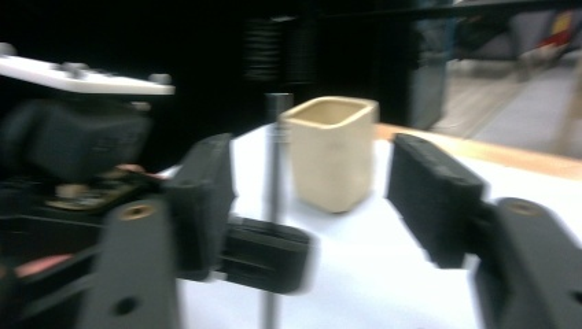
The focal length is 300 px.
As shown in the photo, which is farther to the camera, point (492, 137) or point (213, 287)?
point (492, 137)

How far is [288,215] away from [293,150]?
0.08m

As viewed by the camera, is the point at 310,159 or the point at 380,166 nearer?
the point at 310,159

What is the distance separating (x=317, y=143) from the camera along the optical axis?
286 mm

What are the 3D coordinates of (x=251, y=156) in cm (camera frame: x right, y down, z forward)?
(-6.1, -1.4, 48.1)

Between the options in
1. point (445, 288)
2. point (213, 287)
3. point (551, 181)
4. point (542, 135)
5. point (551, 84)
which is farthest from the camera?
point (551, 84)

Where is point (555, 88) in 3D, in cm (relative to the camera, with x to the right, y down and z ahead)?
(226.0, -65.7, 251.8)

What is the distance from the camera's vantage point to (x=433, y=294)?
236mm

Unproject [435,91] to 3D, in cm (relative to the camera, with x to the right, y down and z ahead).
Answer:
(91.2, -46.5, 185.1)

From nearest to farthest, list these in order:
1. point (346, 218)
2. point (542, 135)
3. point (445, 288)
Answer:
point (445, 288), point (346, 218), point (542, 135)

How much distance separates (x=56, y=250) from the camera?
0.470ft

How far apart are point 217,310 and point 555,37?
12.845ft

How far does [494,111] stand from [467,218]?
2640 millimetres

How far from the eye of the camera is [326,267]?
0.27 m

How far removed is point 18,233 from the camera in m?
0.14

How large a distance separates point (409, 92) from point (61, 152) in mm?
1672

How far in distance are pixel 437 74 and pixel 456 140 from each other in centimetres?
150.7

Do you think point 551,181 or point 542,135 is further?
point 542,135

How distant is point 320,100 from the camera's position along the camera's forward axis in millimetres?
352

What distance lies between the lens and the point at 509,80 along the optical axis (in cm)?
284.8

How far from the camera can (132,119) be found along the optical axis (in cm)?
16.0

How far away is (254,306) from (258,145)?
1.015 feet

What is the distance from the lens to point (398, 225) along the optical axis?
1.009ft
